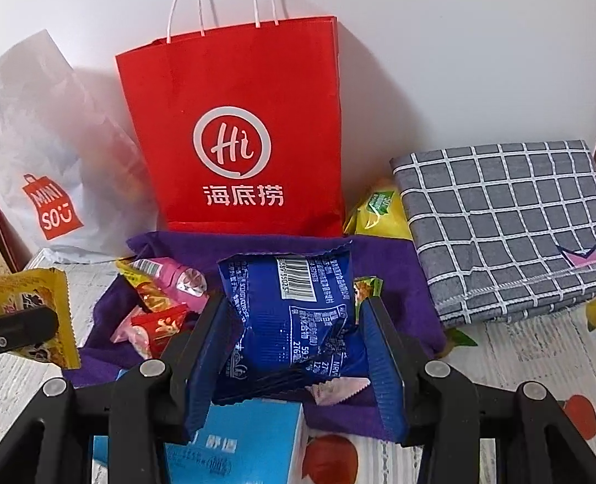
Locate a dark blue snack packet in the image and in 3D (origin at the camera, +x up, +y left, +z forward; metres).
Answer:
[293,316], at (-0.024, 0.001, 0.108)

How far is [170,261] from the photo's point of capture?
329 mm

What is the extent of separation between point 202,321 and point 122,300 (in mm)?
298

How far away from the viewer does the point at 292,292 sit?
0.380 feet

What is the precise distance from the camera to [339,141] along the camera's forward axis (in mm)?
332

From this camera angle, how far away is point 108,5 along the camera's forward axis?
315 millimetres

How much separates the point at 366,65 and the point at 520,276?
0.306m

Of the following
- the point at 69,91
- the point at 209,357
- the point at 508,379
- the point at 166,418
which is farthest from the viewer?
the point at 69,91

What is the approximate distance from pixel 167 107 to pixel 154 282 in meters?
0.179

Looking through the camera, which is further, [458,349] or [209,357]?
[458,349]

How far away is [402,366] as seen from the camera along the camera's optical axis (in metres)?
0.079

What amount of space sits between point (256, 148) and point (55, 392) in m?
0.305

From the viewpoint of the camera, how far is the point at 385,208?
1.320 ft

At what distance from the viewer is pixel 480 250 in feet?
1.128

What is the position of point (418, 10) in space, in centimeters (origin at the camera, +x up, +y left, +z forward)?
(27.0, -14.5, 31.6)

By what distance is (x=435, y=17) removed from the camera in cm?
31.9

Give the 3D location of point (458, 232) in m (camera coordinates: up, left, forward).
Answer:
(0.008, -0.182, 0.357)

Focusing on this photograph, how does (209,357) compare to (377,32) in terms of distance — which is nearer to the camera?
(209,357)

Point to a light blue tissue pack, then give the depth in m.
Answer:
(243, 460), 0.189 m
